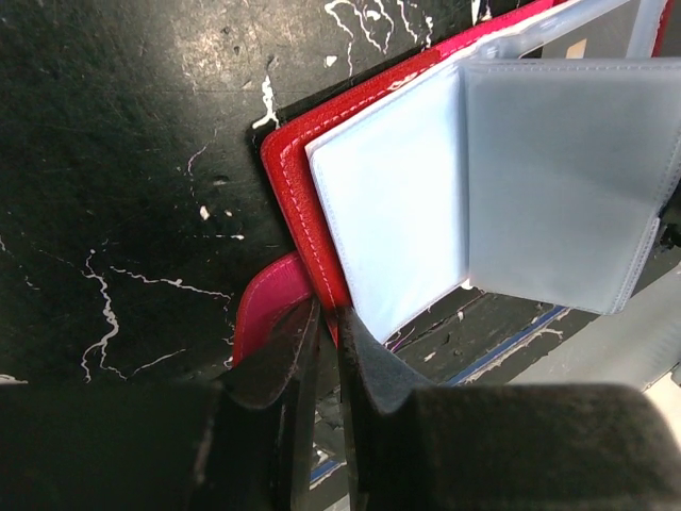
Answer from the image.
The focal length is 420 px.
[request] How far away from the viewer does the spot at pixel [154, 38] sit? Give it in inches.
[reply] Maybe 3.3 inches.
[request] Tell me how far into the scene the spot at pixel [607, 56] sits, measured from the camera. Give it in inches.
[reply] Looks like 5.5 inches.
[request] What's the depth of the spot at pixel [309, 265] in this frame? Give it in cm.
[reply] Roughly 12.7 centimeters.
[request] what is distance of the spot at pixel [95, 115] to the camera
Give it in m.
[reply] I'd estimate 0.085 meters.
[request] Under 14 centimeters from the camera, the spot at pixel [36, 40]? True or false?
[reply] true
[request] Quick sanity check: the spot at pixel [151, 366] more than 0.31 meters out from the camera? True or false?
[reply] false
